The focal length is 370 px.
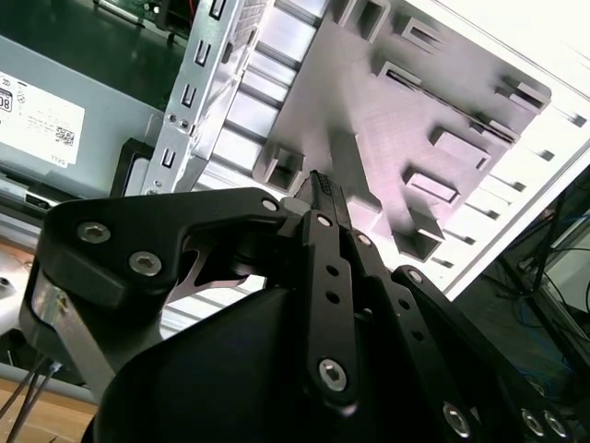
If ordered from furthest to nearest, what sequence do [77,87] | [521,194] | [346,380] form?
[521,194], [77,87], [346,380]

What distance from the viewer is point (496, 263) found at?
1.333m

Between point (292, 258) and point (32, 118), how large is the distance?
18.8 centimetres

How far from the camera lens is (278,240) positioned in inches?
4.45

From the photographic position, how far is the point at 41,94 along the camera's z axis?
7.77 inches

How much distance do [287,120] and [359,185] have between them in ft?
0.439

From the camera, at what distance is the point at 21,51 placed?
18.6cm

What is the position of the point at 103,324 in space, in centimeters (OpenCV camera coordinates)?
(-3.7, 2.1, 7.1)

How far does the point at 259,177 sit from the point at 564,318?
4.044 ft

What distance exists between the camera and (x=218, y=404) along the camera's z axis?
5.7 cm

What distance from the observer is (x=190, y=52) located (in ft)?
0.560

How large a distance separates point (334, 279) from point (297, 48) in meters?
0.286

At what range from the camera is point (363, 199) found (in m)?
0.240

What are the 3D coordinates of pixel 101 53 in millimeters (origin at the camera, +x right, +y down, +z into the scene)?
(-161, -139, 303)

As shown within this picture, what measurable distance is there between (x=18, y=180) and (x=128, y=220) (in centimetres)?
19.0

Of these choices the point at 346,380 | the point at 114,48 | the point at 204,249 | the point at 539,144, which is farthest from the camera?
the point at 539,144

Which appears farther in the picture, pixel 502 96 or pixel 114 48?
pixel 502 96

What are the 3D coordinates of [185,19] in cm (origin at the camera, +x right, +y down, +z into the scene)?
(-5.2, -9.6, 17.5)

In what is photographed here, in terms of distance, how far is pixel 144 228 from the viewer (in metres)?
0.083

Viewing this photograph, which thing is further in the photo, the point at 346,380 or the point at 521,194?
the point at 521,194

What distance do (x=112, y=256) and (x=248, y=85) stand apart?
0.301m

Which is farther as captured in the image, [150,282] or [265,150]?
[265,150]

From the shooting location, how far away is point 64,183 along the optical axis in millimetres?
225
